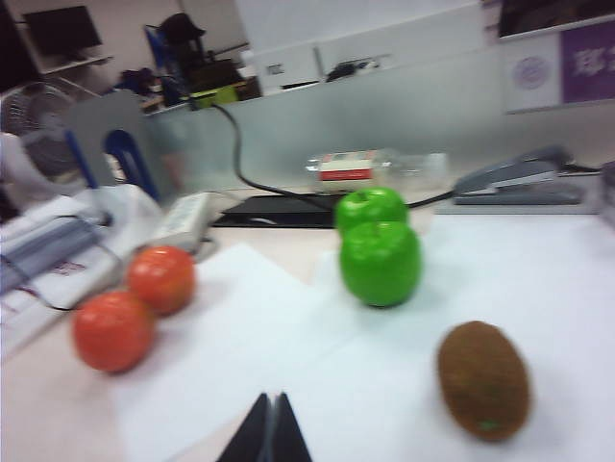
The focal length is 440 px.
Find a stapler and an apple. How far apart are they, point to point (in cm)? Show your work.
Stapler: pixel (532, 178), depth ≈ 48.6 cm
Apple: pixel (381, 265), depth ≈ 37.6 cm
Offset in the image plane ≈ 20.4 cm
Depth offset = 48.6 − 37.6 = 11.0 cm
Distance = √(offset in the image plane² + depth offset²) = √(20.4² + 11.0²) = 23.2 cm
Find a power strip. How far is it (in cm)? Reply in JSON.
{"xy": [184, 223], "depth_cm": 65.4}
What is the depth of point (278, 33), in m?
0.898
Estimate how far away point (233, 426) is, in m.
0.332
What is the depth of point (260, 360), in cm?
39.1
